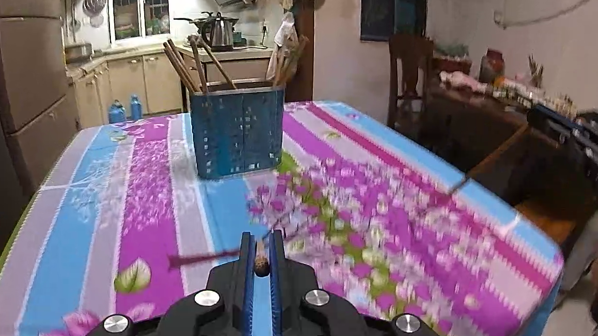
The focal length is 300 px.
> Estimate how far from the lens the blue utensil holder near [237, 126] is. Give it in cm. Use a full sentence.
From the viewpoint of this photo, the blue utensil holder near [237, 126] is 44.9 cm away.
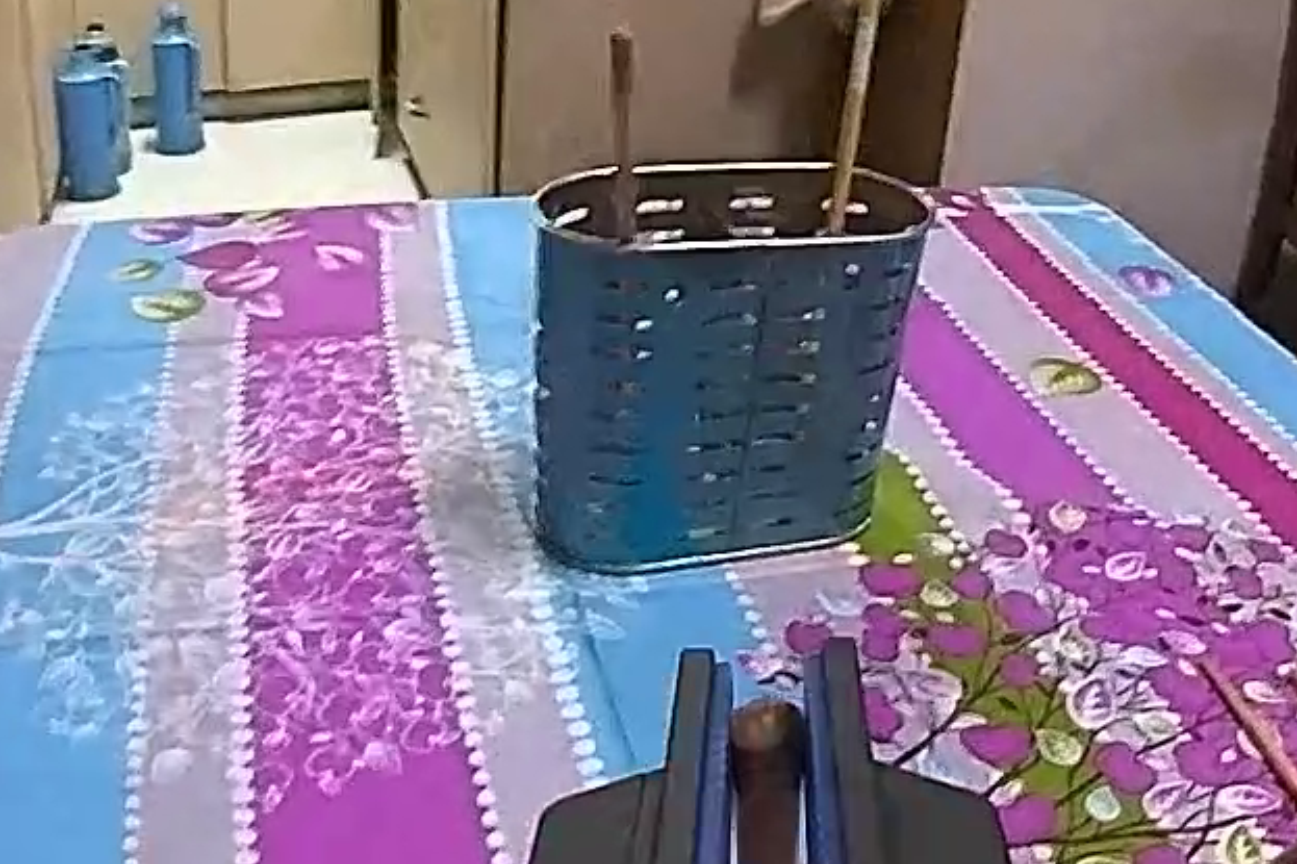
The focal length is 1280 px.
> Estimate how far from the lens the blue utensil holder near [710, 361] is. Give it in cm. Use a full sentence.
From the viewpoint of this photo, the blue utensil holder near [710, 361] is 47.0 cm away.
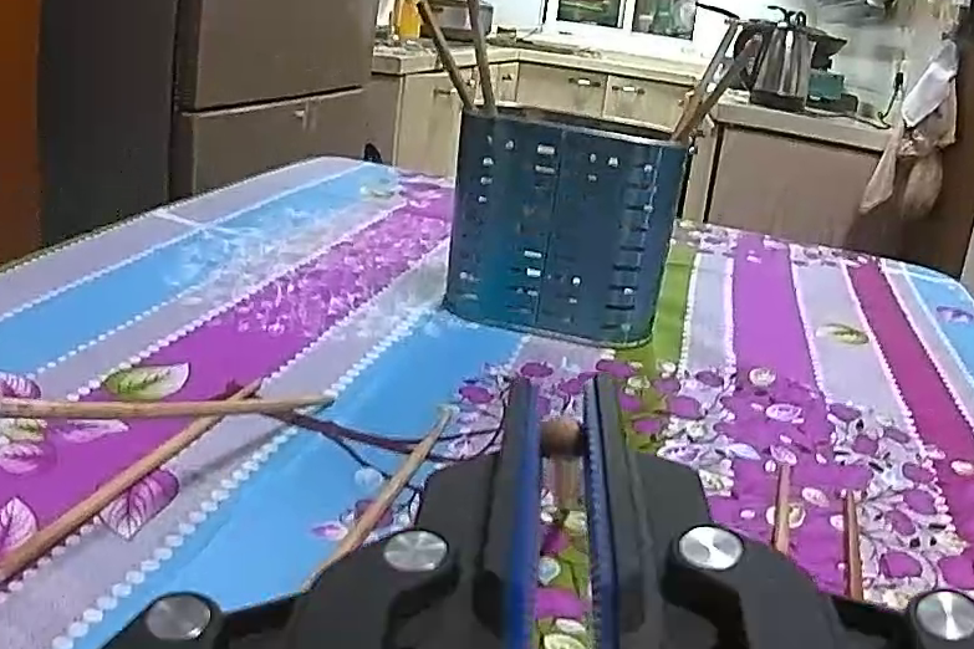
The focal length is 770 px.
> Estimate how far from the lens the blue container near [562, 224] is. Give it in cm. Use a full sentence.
From the viewpoint of this photo, the blue container near [562, 224] is 49.2 cm away.
